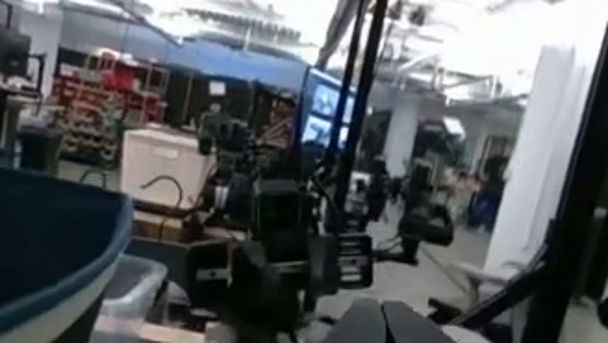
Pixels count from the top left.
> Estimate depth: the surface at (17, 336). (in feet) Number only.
0.8
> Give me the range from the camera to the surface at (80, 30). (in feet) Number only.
15.8
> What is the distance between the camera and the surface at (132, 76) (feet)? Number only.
15.3
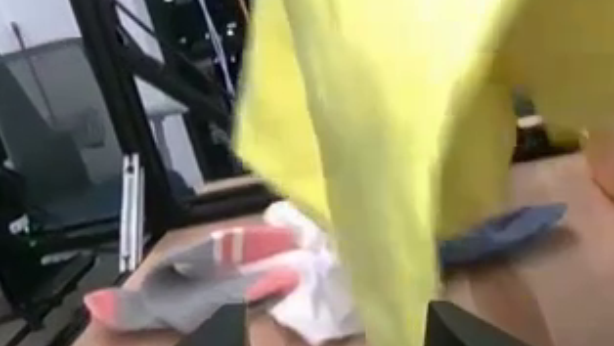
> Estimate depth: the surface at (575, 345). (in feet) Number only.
1.3
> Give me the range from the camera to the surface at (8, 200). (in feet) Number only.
2.8
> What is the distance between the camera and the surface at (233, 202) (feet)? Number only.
2.7
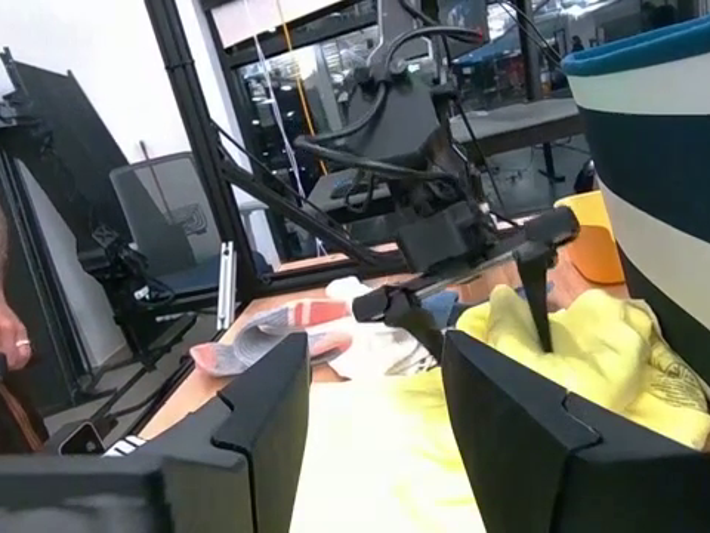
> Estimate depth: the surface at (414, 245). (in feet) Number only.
1.2
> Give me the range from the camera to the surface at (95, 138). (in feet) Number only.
9.4
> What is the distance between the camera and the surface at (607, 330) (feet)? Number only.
1.2
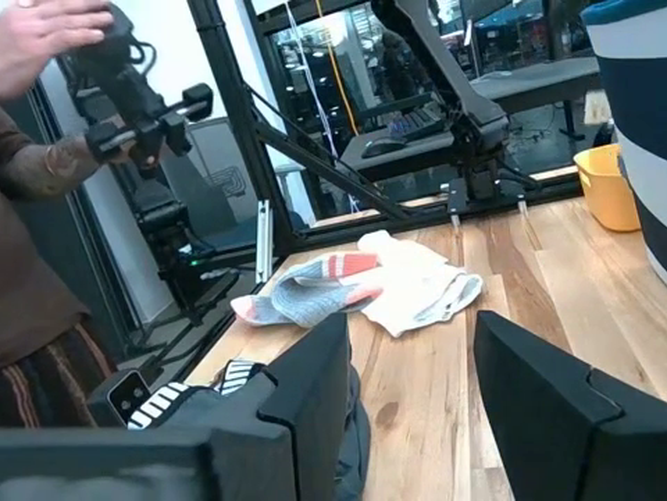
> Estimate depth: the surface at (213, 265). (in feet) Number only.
3.0
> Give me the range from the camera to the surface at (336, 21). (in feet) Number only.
11.3
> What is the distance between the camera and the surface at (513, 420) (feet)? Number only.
0.3
